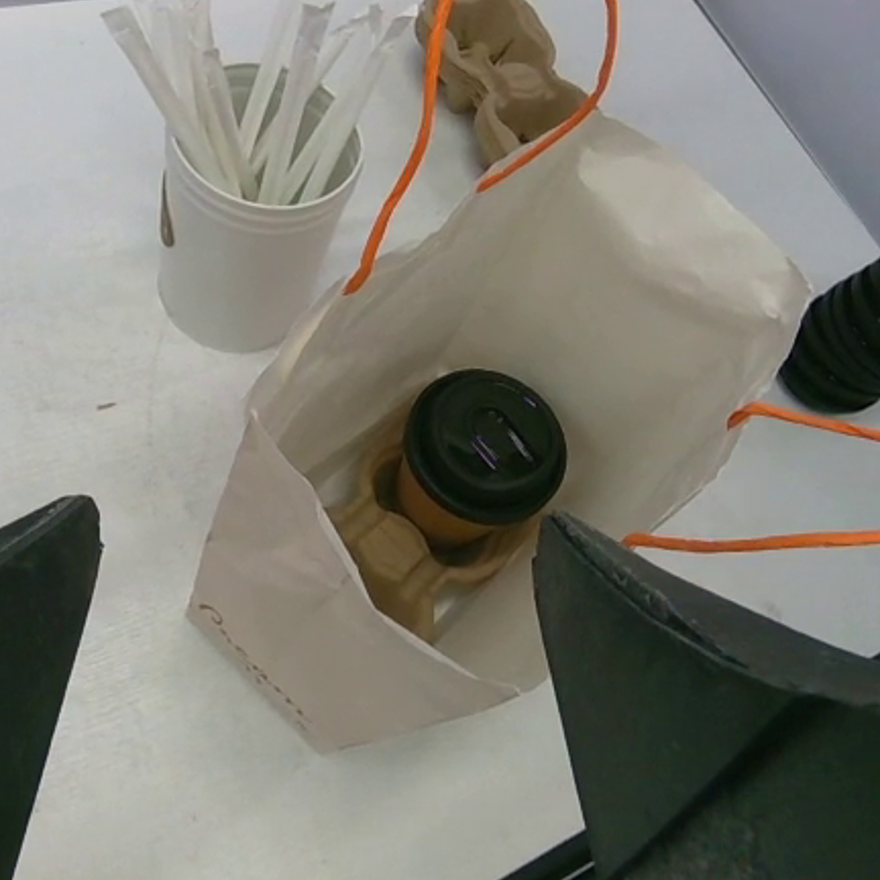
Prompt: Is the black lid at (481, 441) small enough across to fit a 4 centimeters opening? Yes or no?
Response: No

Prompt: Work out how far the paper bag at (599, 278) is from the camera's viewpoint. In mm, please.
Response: Approx. 369 millimeters

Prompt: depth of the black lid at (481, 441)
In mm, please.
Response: Approx. 416 millimeters

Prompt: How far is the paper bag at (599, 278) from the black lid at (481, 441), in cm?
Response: Approx. 10.1 centimeters

